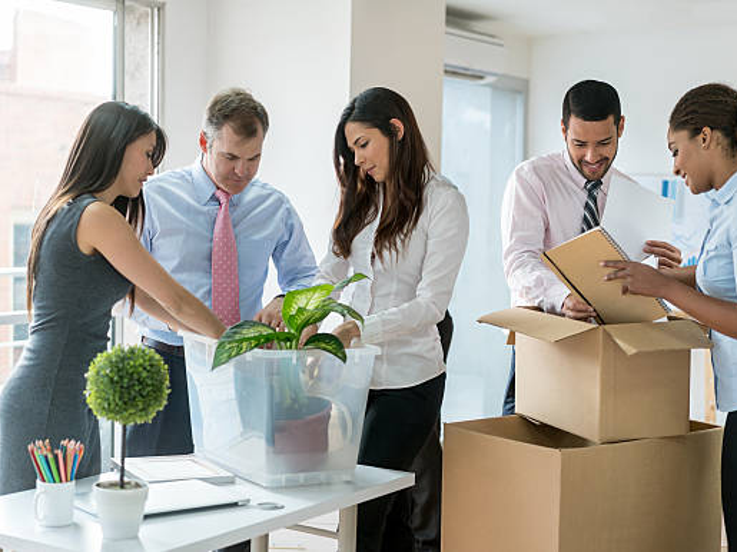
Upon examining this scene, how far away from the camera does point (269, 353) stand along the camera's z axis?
1531 millimetres

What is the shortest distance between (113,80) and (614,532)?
2.52 meters

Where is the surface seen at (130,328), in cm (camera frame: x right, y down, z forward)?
(-91, 20, 357)

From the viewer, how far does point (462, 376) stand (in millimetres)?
5409

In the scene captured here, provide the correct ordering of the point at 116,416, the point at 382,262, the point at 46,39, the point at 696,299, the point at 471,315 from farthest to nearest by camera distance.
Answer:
the point at 471,315 → the point at 46,39 → the point at 382,262 → the point at 696,299 → the point at 116,416

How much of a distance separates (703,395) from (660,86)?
5.91ft

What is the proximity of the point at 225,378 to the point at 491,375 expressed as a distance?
409 centimetres

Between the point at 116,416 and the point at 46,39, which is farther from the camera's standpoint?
the point at 46,39

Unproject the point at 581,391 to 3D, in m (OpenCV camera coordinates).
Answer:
(0.45, 0.24, 1.95)

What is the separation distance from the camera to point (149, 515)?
1.45 m

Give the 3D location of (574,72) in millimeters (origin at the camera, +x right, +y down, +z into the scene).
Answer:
(1244, -1231, 5532)

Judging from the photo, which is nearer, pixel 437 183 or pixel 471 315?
pixel 437 183

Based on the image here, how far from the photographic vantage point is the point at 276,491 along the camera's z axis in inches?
63.1

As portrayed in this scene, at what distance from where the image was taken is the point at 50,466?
139 centimetres

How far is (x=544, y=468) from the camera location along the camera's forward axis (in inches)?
72.8

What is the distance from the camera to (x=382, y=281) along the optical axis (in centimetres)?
218

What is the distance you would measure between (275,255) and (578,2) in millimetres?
2684

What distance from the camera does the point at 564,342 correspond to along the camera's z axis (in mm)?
1994

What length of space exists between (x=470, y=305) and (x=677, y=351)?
3422mm

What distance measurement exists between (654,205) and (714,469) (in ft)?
2.04

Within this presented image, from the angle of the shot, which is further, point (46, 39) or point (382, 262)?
point (46, 39)

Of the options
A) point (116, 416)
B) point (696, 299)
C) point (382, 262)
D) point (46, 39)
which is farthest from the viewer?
point (46, 39)

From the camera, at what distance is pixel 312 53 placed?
347cm
